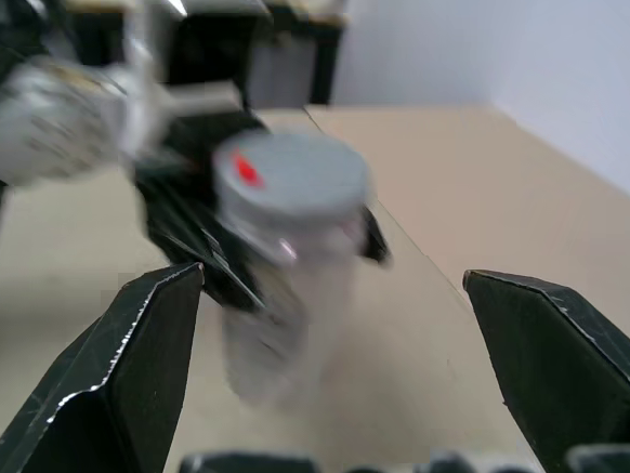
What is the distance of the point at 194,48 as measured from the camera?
15.8cm

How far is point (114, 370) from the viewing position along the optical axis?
2.29 inches

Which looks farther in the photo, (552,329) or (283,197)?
(283,197)

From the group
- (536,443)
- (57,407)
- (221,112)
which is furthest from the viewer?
(221,112)

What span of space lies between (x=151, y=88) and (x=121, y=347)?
148 millimetres

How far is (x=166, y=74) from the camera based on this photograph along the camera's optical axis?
16.7cm

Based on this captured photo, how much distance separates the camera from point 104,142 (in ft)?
0.737

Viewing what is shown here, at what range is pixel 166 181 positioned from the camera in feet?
0.529

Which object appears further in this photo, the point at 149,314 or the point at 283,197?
the point at 283,197

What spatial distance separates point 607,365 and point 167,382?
0.070 meters

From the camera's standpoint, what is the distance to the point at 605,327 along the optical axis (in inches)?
2.66

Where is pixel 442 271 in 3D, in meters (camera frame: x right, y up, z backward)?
(0.118, -0.032, -0.401)

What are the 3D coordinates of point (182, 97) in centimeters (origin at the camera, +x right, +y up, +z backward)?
(-5.5, 5.8, -17.7)

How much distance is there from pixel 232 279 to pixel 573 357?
0.099 metres

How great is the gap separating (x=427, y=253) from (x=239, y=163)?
310 millimetres

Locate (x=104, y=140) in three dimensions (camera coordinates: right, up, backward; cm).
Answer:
(-11.2, 5.1, -22.4)

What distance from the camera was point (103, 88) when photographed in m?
0.216

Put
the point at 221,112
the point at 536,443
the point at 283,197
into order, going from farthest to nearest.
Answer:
1. the point at 221,112
2. the point at 283,197
3. the point at 536,443

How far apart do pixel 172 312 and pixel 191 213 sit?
0.257ft

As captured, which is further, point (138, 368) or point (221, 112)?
point (221, 112)

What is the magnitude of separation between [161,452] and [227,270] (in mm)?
73

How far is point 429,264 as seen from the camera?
16.36 inches

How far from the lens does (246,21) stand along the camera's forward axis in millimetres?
157
